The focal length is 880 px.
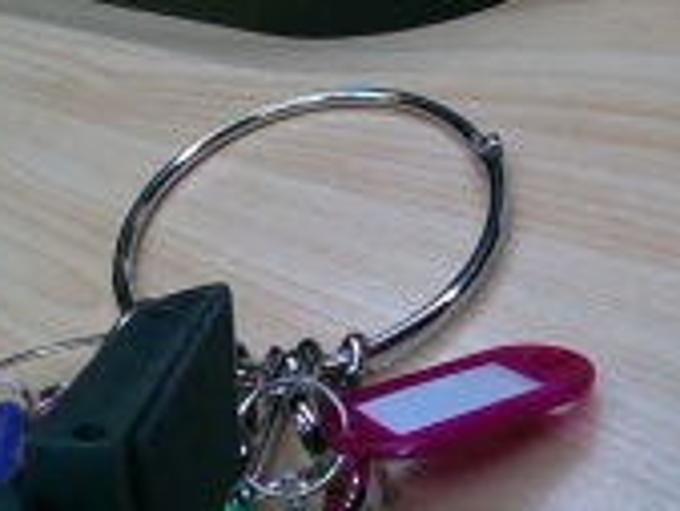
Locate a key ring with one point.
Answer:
[323, 94]

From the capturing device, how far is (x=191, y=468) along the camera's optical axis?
0.080m

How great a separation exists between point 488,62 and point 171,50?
0.306 ft

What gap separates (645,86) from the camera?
19.3 centimetres

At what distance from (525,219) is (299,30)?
0.098 m

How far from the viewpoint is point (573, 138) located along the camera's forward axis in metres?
0.187

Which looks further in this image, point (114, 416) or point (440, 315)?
point (440, 315)

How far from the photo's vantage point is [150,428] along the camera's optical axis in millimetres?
71

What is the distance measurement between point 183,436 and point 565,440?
78 mm

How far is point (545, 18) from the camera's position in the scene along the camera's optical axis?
8.69 inches

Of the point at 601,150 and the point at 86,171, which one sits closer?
the point at 601,150

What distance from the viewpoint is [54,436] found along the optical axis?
0.069 meters

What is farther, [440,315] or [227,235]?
[227,235]

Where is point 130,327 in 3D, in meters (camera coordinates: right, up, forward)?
(-0.021, -0.007, 0.089)

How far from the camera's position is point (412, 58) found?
223 millimetres

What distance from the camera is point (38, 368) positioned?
18.0cm

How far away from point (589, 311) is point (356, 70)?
10.0cm

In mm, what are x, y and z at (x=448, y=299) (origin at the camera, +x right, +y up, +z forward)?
(20, -8, 160)
